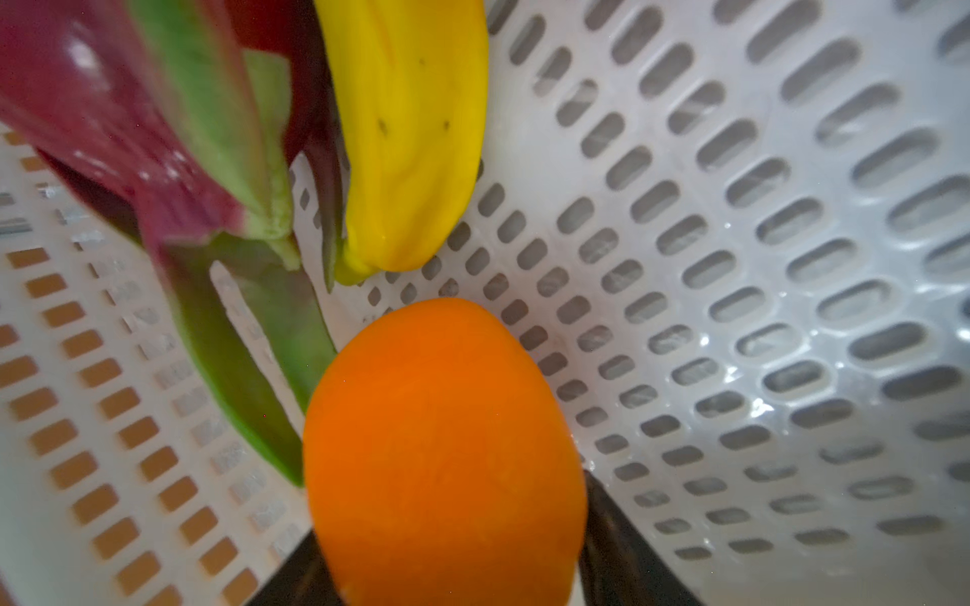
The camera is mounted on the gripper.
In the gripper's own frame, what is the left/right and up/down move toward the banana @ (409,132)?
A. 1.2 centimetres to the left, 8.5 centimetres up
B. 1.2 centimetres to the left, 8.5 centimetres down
A
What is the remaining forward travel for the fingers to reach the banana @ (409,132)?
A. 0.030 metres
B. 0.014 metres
B
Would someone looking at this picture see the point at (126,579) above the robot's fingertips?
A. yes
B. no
B
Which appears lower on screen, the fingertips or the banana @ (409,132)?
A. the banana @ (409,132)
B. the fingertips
B
